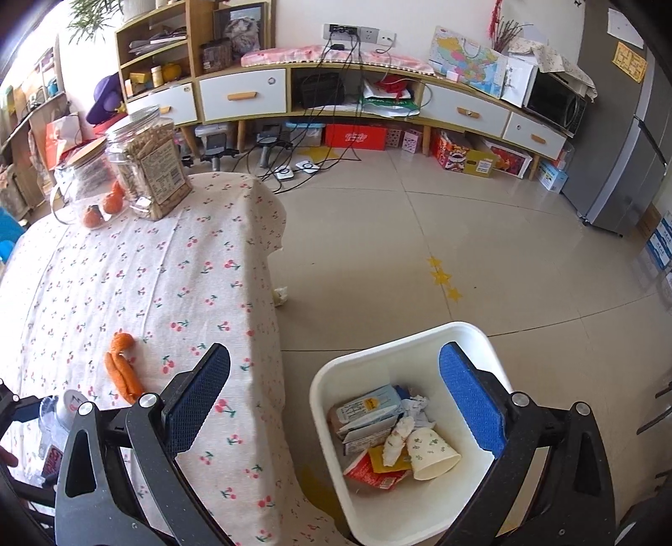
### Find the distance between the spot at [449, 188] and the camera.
About 0.962 m.

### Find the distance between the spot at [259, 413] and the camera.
About 0.182 m.

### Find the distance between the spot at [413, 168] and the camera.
About 1.031 m.

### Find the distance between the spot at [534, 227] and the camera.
About 0.875 m.

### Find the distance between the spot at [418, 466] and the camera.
About 0.293 m.

